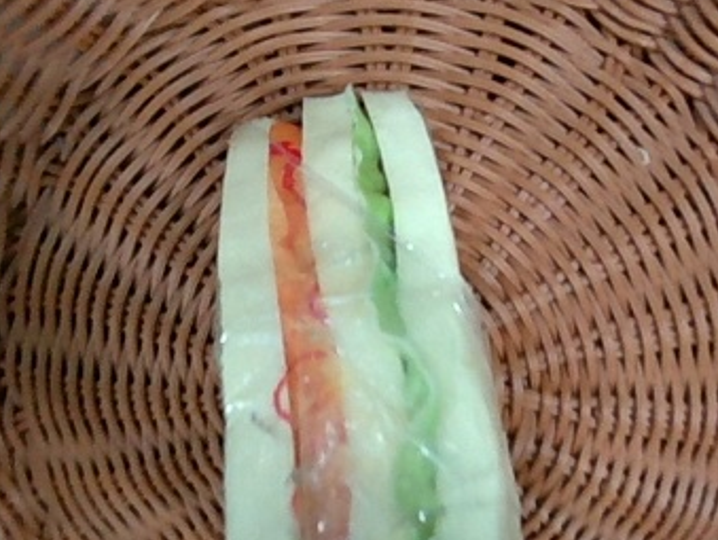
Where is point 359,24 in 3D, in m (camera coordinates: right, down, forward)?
(0.000, -0.062, 0.215)

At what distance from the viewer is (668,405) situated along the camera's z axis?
212 millimetres

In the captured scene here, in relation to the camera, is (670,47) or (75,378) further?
(75,378)

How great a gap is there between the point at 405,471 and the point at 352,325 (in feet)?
0.099

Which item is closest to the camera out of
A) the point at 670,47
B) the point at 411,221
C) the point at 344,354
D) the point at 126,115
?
the point at 344,354

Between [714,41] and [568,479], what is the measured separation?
117 millimetres

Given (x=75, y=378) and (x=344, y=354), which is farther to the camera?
(x=75, y=378)

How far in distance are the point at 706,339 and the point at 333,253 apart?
109 mm

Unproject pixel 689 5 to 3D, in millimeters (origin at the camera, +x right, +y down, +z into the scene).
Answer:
(77, -62, 190)

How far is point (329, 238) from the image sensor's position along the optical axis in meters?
0.167

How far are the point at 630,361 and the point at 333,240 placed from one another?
0.094m

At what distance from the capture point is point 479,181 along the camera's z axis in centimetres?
21.6

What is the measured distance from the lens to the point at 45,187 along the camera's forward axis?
23.0cm

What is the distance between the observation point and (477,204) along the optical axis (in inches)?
8.47

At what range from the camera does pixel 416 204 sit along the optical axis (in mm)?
176

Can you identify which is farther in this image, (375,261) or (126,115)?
(126,115)

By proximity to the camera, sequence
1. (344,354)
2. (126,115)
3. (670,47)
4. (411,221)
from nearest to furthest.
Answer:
(344,354)
(411,221)
(670,47)
(126,115)

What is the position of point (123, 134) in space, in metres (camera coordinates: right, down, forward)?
(-0.062, -0.035, 0.225)

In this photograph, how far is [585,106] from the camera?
21.1cm

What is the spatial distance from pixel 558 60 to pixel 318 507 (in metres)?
0.133

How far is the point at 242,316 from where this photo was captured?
0.521 ft

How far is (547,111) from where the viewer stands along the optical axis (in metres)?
0.212
